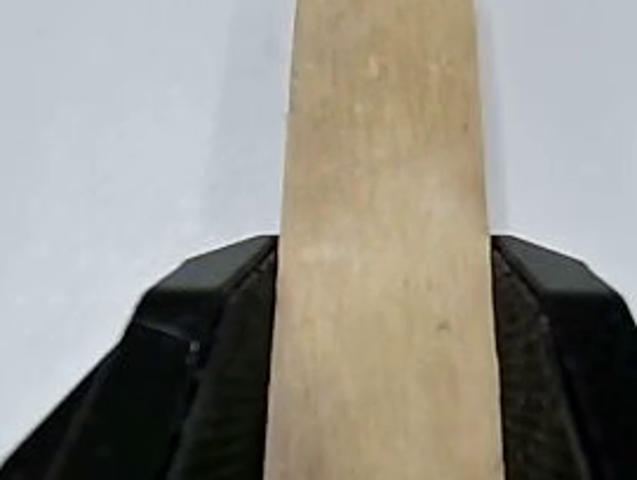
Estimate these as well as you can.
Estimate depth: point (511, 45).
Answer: Point (511, 45) sits about 0.112 m away.
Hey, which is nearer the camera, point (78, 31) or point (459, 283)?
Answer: Point (459, 283) is closer to the camera.
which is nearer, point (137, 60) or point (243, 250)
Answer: Closer: point (243, 250)
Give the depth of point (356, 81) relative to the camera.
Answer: I'd say 0.099 m.
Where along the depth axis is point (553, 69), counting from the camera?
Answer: It's 0.110 m away.
